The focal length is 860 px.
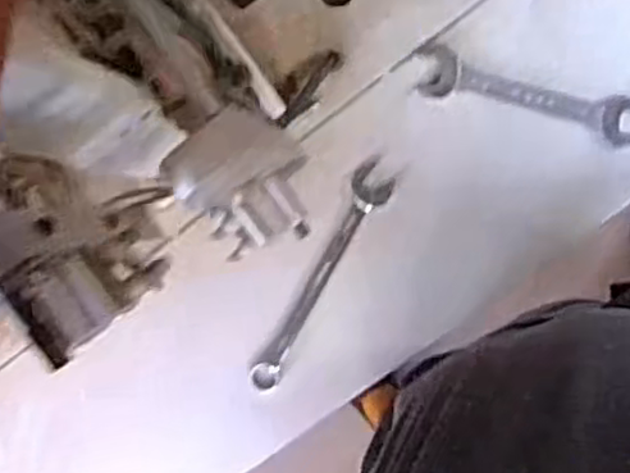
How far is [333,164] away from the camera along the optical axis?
0.942 m

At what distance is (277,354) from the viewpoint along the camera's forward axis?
3.125ft

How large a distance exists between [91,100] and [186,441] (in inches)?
21.32

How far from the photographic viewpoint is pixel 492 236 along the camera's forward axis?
929mm

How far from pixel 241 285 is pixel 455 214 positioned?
0.801 feet

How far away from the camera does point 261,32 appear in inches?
36.97

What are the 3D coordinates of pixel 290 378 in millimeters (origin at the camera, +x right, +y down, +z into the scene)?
(-28, 159, 957)

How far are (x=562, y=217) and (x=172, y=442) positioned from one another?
0.510 meters

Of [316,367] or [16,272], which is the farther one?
[316,367]

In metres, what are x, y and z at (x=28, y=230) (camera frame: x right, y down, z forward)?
(-0.150, -0.003, 0.456)

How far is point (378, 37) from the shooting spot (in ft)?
3.040

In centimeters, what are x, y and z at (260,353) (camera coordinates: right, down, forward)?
(-6.0, 12.9, 95.0)

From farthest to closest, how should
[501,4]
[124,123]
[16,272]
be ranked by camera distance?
1. [501,4]
2. [124,123]
3. [16,272]

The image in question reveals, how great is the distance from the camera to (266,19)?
94.0 centimetres

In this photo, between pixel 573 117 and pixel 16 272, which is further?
pixel 573 117

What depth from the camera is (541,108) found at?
911 mm

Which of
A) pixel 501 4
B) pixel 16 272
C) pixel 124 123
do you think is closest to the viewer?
pixel 16 272

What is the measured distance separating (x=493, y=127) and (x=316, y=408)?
364 millimetres

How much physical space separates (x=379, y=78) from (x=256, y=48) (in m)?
0.137

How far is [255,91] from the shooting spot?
93.4 cm

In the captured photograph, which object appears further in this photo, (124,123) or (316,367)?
(316,367)

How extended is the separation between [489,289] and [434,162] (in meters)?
0.151

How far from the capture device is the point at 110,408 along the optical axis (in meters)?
0.990
